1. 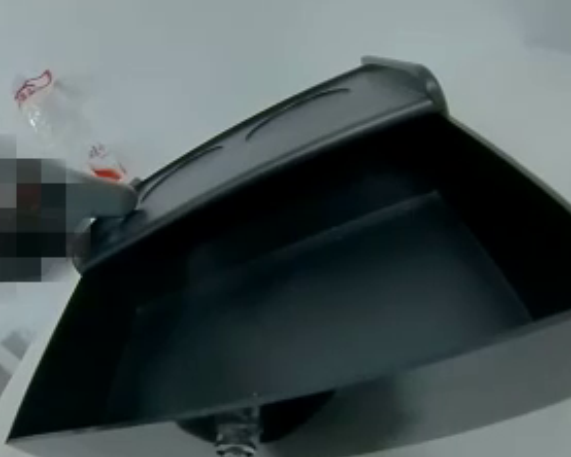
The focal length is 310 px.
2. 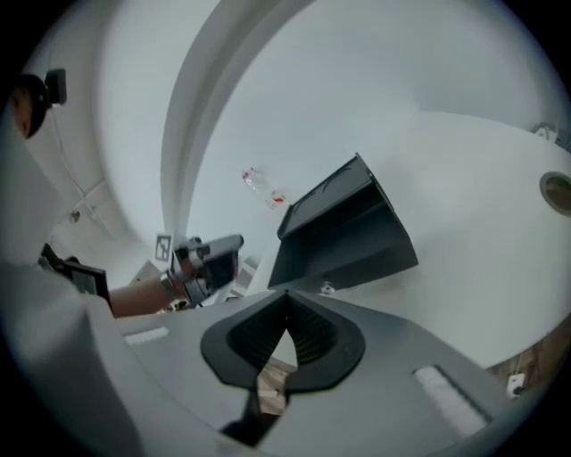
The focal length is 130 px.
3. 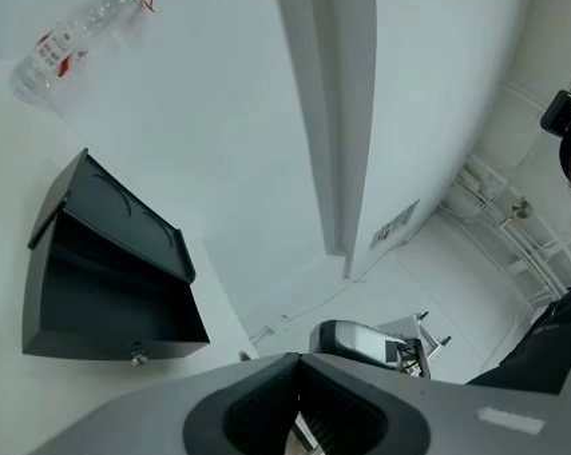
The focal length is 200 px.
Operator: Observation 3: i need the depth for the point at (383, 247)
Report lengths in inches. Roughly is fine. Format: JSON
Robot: {"estimate_in": 69}
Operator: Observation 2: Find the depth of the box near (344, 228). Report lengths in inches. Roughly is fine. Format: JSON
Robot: {"estimate_in": 11}
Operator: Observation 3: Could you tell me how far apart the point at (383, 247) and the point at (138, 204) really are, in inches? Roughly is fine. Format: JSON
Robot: {"estimate_in": 73}
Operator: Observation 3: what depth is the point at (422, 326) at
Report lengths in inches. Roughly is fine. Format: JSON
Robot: {"estimate_in": 61}
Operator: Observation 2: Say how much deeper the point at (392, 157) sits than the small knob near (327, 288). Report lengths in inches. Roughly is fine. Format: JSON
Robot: {"estimate_in": 4}
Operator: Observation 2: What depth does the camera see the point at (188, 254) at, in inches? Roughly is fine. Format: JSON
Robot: {"estimate_in": 9}
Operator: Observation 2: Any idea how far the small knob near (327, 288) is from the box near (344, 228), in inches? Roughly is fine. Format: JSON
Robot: {"estimate_in": 6}
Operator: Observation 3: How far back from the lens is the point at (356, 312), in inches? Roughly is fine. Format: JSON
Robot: {"estimate_in": 70}
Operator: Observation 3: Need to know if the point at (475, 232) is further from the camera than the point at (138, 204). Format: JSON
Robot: {"estimate": true}
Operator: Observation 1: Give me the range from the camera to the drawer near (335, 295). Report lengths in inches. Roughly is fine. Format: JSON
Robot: {"estimate_in": 7}
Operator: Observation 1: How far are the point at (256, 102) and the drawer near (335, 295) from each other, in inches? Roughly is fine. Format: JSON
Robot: {"estimate_in": 15}
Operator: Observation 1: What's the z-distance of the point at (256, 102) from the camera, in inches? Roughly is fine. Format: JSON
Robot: {"estimate_in": 19}
